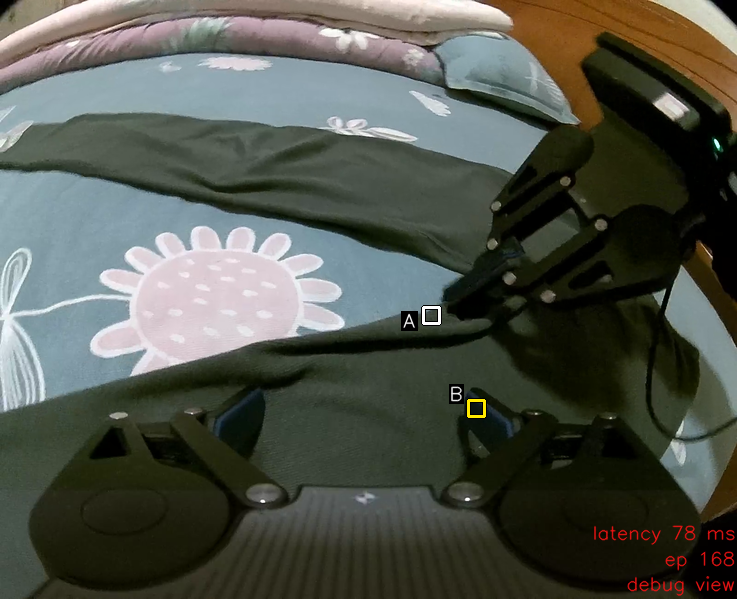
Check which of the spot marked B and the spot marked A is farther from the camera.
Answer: The spot marked A
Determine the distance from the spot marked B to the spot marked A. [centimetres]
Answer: About 7.9 centimeters
